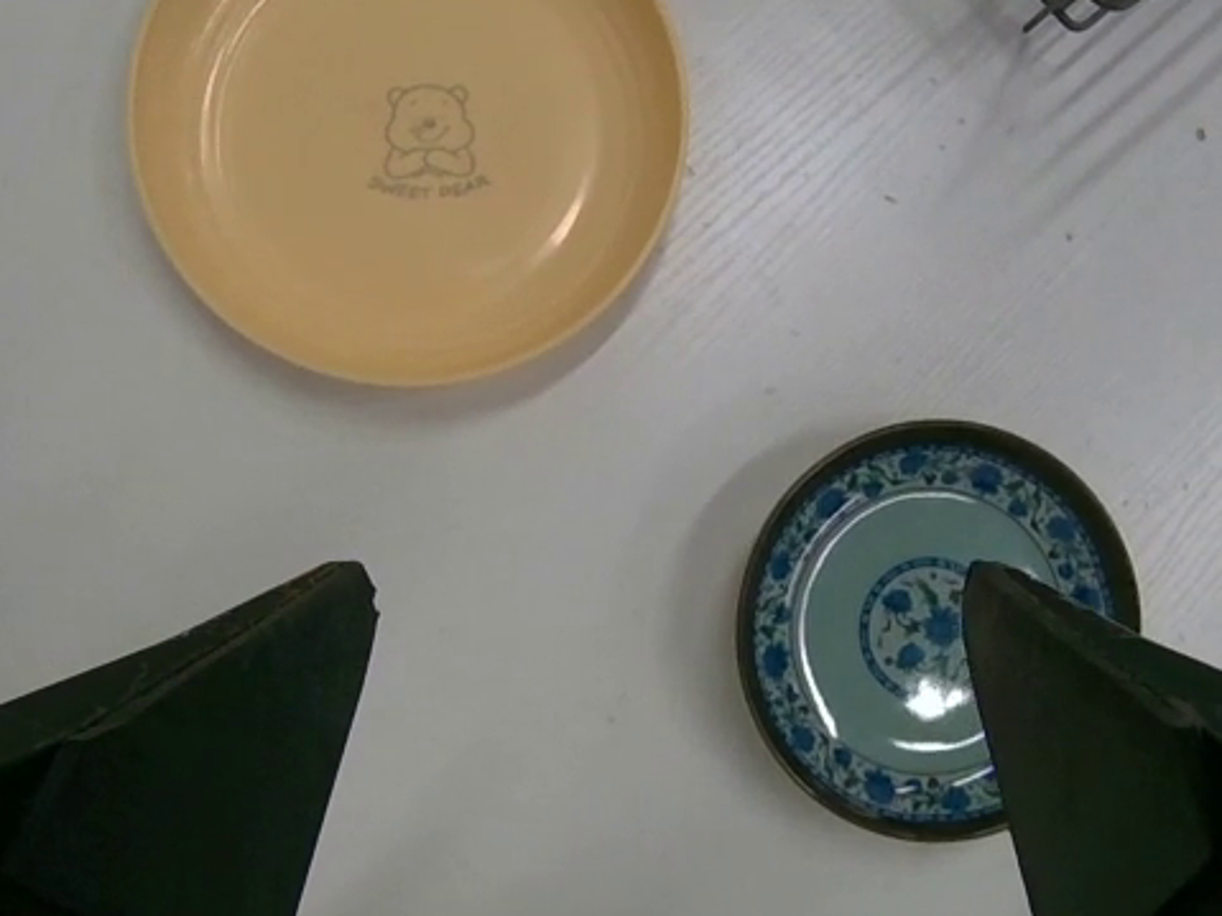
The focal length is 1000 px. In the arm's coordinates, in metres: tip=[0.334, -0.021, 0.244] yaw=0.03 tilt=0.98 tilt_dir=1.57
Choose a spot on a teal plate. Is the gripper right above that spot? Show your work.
Teal plate: at (853, 659)
Going straight down, the gripper lands at: (663, 571)
Gap right in the picture ≈ 0.069 m
Gap up in the picture ≈ -0.033 m
Picture right, in the arm's axes = (cos(yaw), sin(yaw)) = (cos(0.03), sin(0.03)) = (1.000, 0.030)
Picture up, in the arm's axes = (-sin(yaw), cos(yaw)) = (-0.030, 1.000)
Move = gap right × picture right + gap up × picture up = 0.069 × (1.000, 0.030) + (-0.033) × (-0.030, 1.000) = (0.070, -0.031) m
Goal = tip + move = (0.334, -0.021) + (0.070, -0.031) = (0.404, -0.052) m
Distance to move = √(0.070² + (-0.031)²) = 0.077 m
Lined up (within 0.02 m)? 0.077 ≥ 0.02, so no
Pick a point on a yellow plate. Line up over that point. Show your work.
Yellow plate: at (412, 85)
Going straight down, the gripper lands at: (663, 571)
Gap right in the picture ≈ -0.094 m
Gap up in the picture ≈ 0.185 m
Picture right, in the arm's axes = (cos(yaw), sin(yaw)) = (cos(0.03), sin(0.03)) = (1.000, 0.030)
Picture up, in the arm's axes = (-sin(yaw), cos(yaw)) = (-0.030, 1.000)
Move = gap right × picture right + gap up × picture up = -0.094 × (1.000, 0.030) + 0.185 × (-0.030, 1.000) = (-0.100, 0.182) m
Goal = tip + move = (0.334, -0.021) + (-0.100, 0.182) = (0.234, 0.161) m
Distance to move = √((-0.100)² + 0.182²) = 0.208 m
Lined up before moving (within 0.02 m)? 0.208 ≥ 0.02, so no
